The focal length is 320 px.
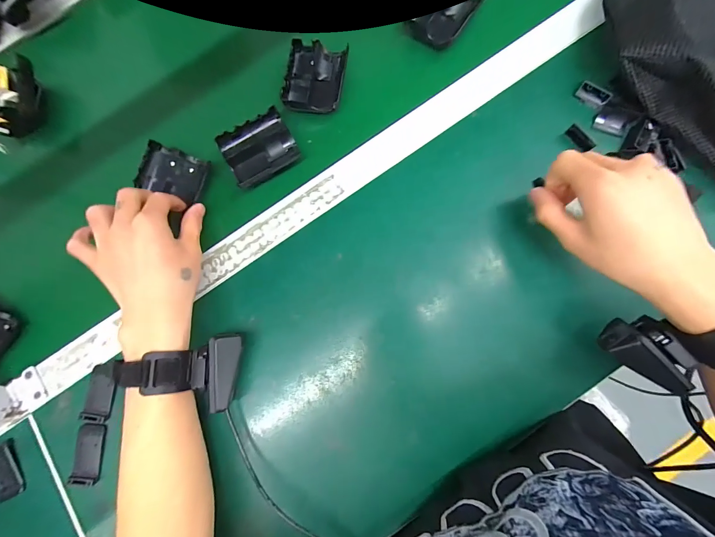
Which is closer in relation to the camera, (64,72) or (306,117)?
(306,117)

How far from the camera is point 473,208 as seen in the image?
0.352 m

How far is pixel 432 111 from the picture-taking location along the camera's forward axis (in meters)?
0.369

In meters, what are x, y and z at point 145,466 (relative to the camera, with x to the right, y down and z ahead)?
(-0.170, 0.158, 0.256)

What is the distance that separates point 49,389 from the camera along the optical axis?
342 millimetres

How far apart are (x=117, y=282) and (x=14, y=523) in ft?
0.918

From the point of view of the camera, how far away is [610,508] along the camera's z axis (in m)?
0.186

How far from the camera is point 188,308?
29.6cm

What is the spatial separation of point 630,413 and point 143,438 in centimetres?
89.3

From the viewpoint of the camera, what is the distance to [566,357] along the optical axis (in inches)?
12.29

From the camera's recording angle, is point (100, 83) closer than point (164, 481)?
No

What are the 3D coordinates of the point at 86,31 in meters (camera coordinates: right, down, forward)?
(-0.468, -0.410, 0.553)

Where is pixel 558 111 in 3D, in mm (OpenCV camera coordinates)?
(223, -174, 356)

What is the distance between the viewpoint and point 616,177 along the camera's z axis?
0.759 feet

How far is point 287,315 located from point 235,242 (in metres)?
0.101

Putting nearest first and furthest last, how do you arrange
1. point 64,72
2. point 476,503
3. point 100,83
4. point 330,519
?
point 476,503
point 330,519
point 64,72
point 100,83

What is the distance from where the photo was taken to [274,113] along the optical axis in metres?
0.363

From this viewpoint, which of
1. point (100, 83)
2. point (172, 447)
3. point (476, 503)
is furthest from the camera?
point (100, 83)

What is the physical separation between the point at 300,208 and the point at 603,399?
2.621 feet

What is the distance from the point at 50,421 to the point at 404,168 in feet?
1.538

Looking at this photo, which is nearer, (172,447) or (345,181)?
(172,447)

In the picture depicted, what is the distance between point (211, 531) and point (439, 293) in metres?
0.309

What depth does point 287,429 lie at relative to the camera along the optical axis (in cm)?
32.8
